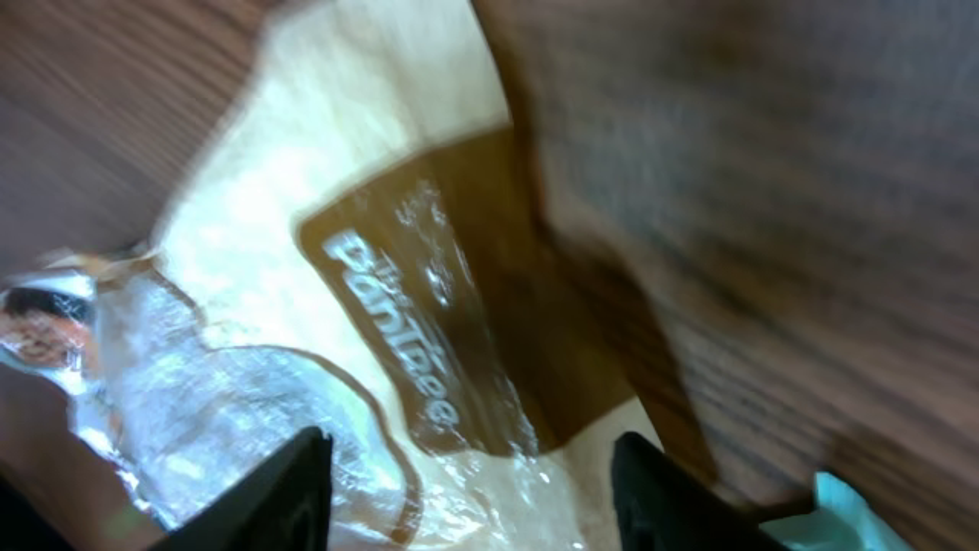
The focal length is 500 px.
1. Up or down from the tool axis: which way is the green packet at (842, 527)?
down
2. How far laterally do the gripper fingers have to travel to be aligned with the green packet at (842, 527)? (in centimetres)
right 8.2 centimetres
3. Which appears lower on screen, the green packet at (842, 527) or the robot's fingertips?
the green packet at (842, 527)
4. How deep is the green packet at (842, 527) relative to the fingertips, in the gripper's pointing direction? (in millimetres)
about 7 millimetres
